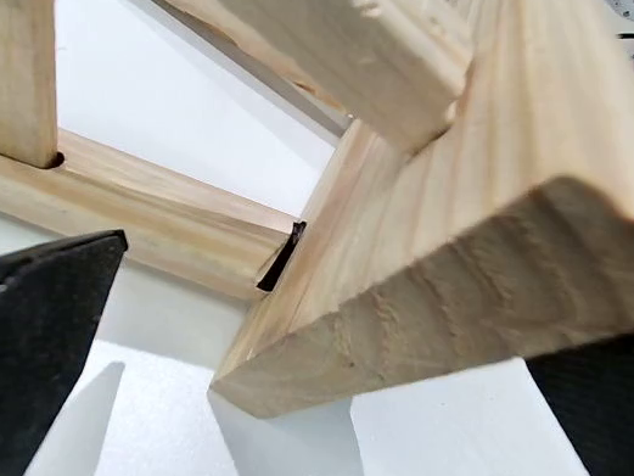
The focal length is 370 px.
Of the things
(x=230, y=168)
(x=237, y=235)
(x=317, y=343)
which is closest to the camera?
(x=317, y=343)

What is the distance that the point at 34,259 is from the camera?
6.6 centimetres

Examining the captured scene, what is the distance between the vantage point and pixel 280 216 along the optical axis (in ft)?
0.437

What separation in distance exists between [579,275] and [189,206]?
10.7 cm

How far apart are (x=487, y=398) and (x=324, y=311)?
14.6 centimetres

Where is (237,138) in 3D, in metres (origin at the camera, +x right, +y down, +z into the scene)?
(-0.045, -0.057, 0.211)

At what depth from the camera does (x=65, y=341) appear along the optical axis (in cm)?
7.5

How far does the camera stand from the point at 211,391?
0.130 metres

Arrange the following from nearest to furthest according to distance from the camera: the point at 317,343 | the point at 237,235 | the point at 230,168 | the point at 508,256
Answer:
the point at 508,256 → the point at 317,343 → the point at 237,235 → the point at 230,168

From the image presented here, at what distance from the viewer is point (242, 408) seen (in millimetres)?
128

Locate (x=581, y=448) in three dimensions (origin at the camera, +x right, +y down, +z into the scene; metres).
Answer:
(0.045, 0.036, 0.063)

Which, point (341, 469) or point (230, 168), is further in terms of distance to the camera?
point (230, 168)

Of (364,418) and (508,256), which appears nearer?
(508,256)

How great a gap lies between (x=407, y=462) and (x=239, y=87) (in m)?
0.223

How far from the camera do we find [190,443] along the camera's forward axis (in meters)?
0.120

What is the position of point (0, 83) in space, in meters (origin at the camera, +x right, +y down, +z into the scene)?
(-0.080, -0.039, 0.094)

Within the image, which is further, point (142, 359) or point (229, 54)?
point (229, 54)

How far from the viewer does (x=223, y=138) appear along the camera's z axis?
8.14 inches

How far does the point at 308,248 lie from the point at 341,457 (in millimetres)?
80

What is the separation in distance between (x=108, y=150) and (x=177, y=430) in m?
0.095

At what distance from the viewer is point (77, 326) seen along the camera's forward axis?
7.8cm

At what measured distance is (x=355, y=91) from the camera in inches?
2.39

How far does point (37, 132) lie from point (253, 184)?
0.101 m
